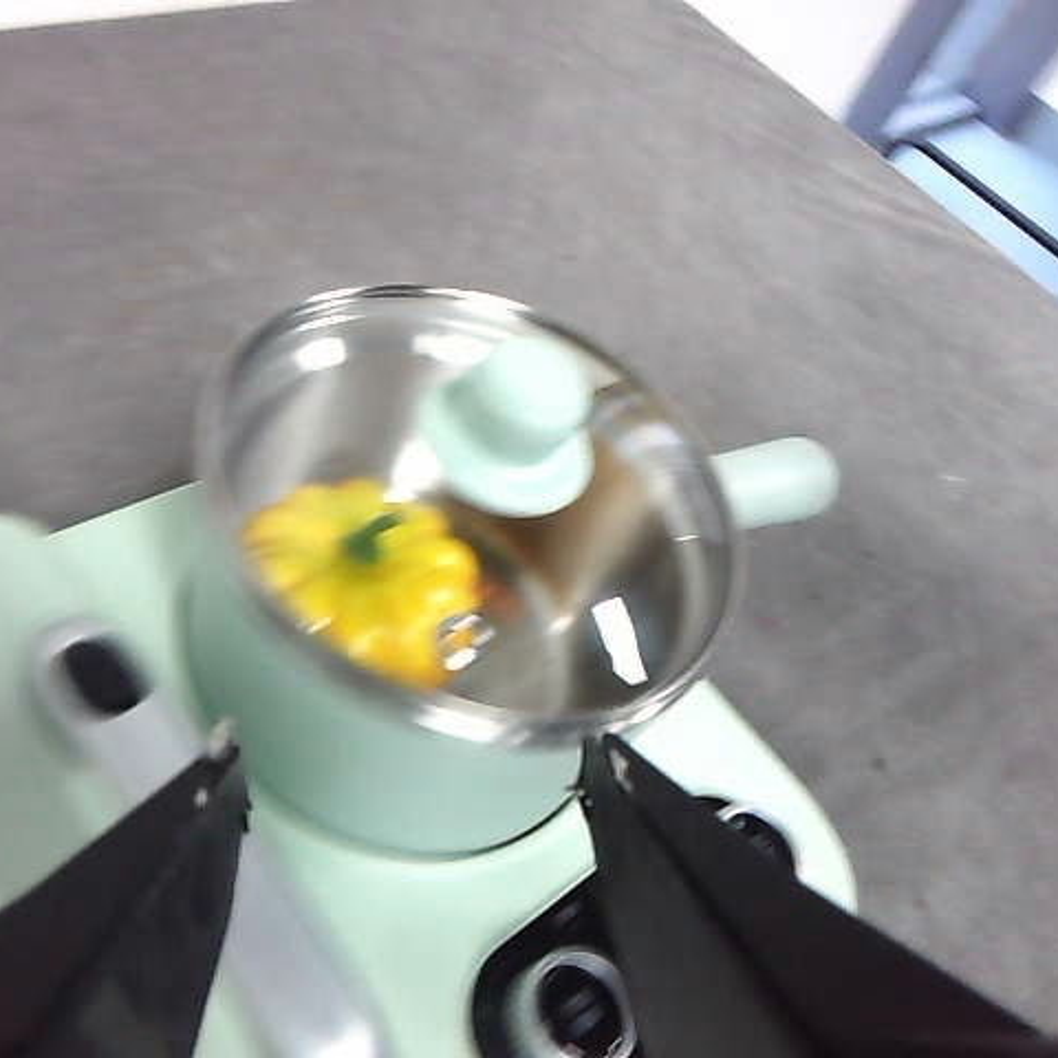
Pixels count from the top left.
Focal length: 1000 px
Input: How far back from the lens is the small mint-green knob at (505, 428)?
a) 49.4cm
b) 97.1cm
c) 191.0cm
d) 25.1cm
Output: d
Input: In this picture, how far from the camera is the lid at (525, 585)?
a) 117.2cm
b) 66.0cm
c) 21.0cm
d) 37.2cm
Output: d
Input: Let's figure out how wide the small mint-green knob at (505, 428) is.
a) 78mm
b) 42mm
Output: b
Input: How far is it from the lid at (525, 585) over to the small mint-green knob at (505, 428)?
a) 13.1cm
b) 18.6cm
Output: a
